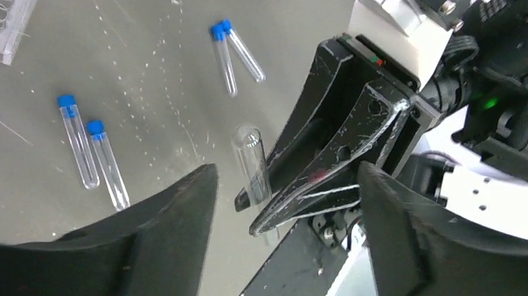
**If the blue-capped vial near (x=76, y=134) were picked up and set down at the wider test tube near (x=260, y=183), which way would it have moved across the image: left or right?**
right

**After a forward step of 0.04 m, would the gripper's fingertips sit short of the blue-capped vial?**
yes

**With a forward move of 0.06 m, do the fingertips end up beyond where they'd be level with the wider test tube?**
yes

